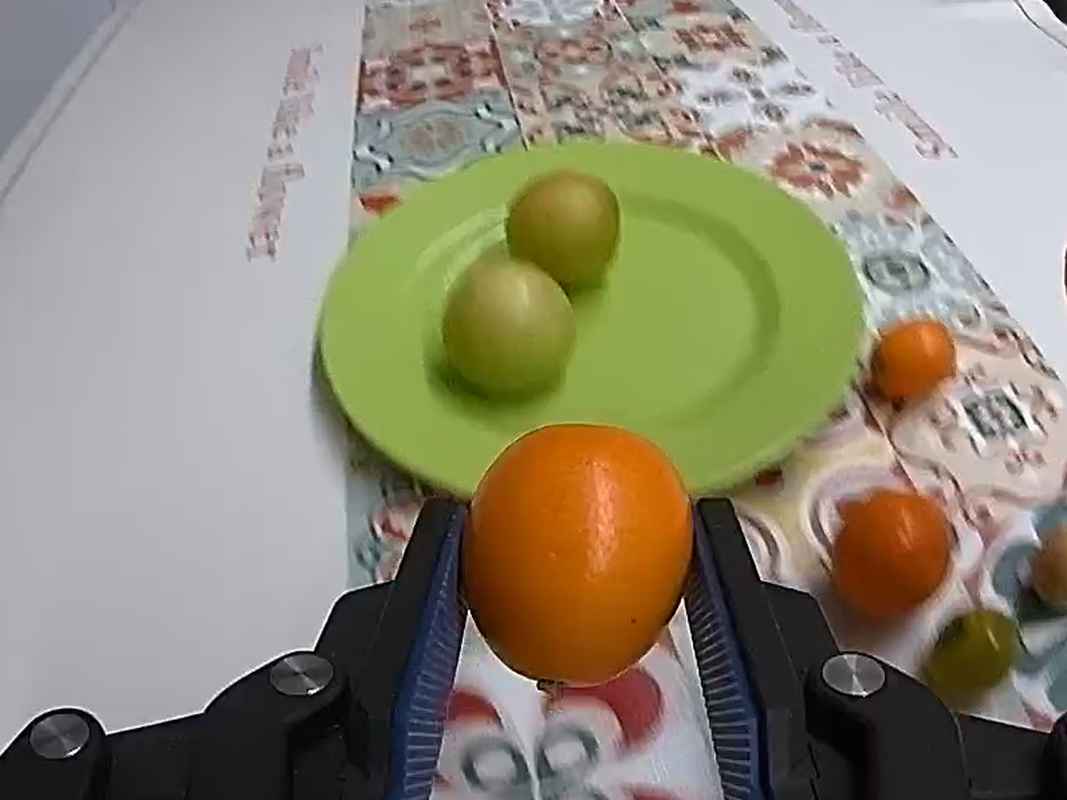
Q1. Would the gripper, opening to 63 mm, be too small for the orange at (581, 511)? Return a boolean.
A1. false

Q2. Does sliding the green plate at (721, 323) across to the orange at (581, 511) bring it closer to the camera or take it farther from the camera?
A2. closer

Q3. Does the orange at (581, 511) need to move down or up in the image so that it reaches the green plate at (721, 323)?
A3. up

